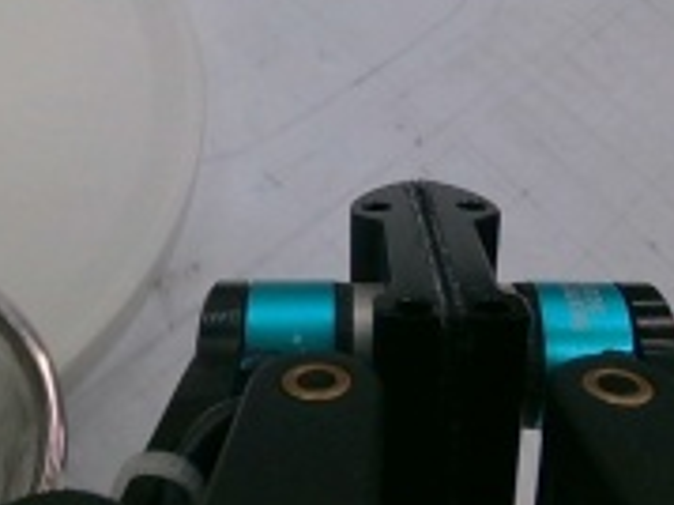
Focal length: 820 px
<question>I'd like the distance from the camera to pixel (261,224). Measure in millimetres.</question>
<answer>About 202 millimetres.</answer>
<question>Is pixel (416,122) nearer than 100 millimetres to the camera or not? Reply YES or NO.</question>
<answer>NO</answer>
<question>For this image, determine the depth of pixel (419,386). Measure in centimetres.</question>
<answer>Roughly 7.8 centimetres from the viewpoint.</answer>
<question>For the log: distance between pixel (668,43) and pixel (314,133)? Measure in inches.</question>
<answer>They're about 6.0 inches apart.</answer>
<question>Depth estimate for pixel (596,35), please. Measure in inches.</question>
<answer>About 11.1 inches from the camera.</answer>
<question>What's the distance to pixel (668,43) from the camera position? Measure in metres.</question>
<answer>Approximately 0.294 metres.</answer>
